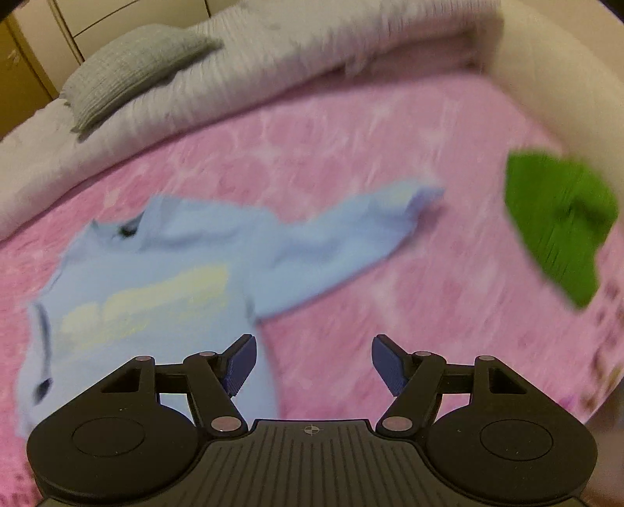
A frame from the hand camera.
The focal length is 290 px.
the bedspread at column 390, row 156 depth (from camera) (inches):
20.4
farther from viewpoint the green garment at column 557, row 226 vs the grey pillow at column 132, row 66:
grey pillow
measured depth of the sweatshirt at column 148, row 281 (inches):
17.9
foreground pick, the spot at pixel column 344, row 325 vs the spot at pixel column 169, row 169:
spot at pixel column 344, row 325
estimated 3D distance, the bedspread at column 390, row 156 to the grey pillow at column 132, row 66 (inches):
26.4
extra depth of the spot at pixel column 133, row 213 over the spot at pixel column 298, row 428 (inches):
18.0
lens-to-spot at pixel column 336, row 265 distance (inches):
17.3
